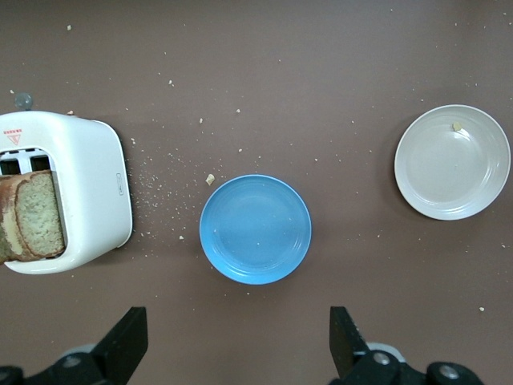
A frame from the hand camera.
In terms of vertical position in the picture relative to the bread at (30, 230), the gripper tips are further down.
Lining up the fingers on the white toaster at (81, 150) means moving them 238 millimeters to the left and 102 millimeters up.
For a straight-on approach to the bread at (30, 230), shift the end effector 260 millimeters to the left and 4 millimeters up.
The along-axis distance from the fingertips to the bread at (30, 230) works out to 199 millimeters.
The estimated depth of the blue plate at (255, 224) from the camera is 565 millimeters.
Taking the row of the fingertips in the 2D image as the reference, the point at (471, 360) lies below it.
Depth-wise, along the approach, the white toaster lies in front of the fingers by 274 millimeters.
